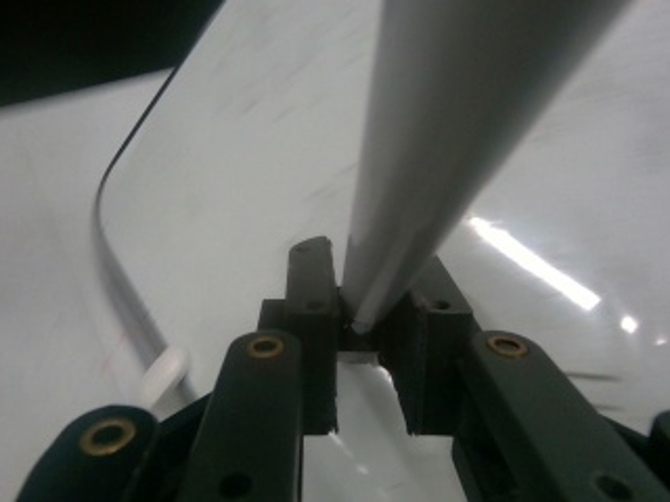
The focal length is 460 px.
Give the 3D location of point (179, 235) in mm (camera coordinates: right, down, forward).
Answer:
(-61, -6, 175)

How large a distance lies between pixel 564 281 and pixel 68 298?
21.5cm

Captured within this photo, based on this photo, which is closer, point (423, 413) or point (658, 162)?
point (423, 413)

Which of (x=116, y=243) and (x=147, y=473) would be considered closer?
(x=147, y=473)

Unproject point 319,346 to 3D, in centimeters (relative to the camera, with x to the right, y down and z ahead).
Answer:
(-0.3, 1.6, 7.8)

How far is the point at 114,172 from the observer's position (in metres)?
0.215

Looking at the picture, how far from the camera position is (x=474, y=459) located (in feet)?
0.231

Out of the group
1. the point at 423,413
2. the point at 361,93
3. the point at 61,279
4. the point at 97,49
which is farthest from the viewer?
the point at 97,49

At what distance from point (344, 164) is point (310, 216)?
20 millimetres

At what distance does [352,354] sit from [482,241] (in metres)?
0.045

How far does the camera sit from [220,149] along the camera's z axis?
0.177 meters

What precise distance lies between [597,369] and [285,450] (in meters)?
0.074

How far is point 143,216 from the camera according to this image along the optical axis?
19.2cm

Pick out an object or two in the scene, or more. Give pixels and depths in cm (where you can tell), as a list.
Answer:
- pale grey pen-like stick (461, 126)
- board (629, 241): 9.8 cm

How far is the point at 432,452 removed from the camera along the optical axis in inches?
4.19

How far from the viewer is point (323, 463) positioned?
0.391 feet

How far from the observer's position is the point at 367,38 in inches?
6.02

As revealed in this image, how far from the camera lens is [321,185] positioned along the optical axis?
14.6 centimetres
